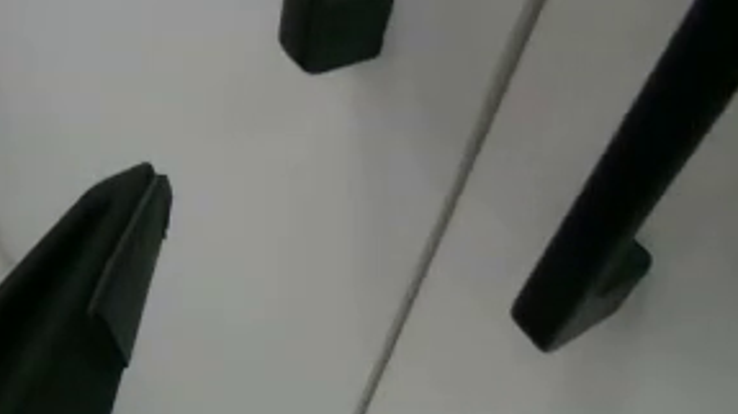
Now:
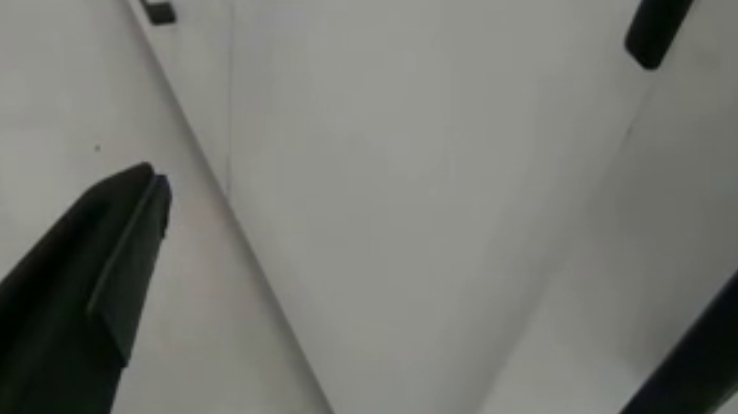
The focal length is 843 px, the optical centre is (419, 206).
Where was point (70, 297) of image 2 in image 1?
on the gripper
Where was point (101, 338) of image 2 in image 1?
on the gripper
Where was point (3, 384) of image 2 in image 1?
on the gripper
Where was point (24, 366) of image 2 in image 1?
on the gripper
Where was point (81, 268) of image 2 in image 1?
on the gripper
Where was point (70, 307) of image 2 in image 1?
on the gripper
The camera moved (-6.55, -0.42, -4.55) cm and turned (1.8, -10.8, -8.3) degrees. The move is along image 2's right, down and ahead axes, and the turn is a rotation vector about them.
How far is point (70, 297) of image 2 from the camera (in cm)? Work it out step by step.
Match in image 1: it moves with the camera, so can't triangulate
Estimated depth ≈ 9.6 cm
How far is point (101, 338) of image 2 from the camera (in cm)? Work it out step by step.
Match in image 1: it moves with the camera, so can't triangulate
Estimated depth ≈ 10.2 cm
